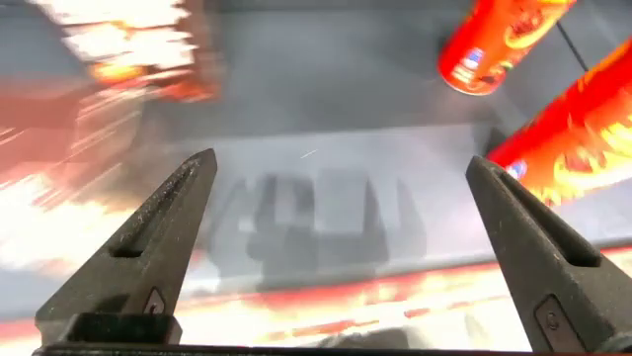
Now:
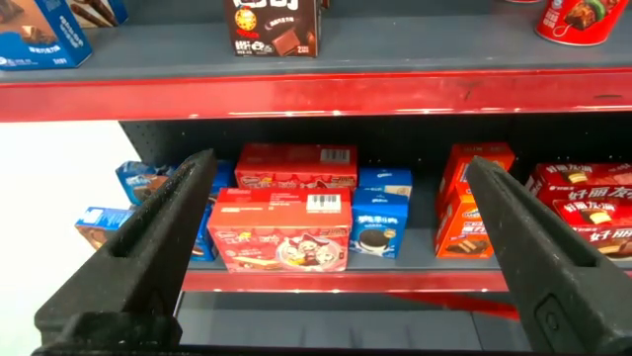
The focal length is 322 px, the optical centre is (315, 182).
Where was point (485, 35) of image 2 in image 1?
[429, 176]
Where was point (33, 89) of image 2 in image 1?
out of view
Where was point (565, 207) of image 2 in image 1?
hidden
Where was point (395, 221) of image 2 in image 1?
hidden
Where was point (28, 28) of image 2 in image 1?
out of view
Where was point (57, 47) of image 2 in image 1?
out of view
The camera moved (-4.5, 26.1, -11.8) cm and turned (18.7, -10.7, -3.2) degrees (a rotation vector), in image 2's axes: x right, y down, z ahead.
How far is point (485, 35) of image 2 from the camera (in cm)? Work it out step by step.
Same point in image 1: (429, 176)
Lens distortion: small
With the camera's turn undone = (429, 176) rotated by (-18.7, 10.7, 3.2) degrees = (509, 299)
Shift in y = 299 - 35 = 264 px
Pixels from centre = 299 - 182 = 117 px
Depth = (focal length * move down - pixels from centre * move ahead) / shift = (322 * 26.1 - 117 * (-11.8)) / 264 = (8404.2 - (-1380.6)) / 264 = 9784.8 / 264 = 37.1 cm
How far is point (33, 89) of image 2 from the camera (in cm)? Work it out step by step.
Same point in image 1: out of view, so can't triangulate
Estimated depth ~ 33.5 cm
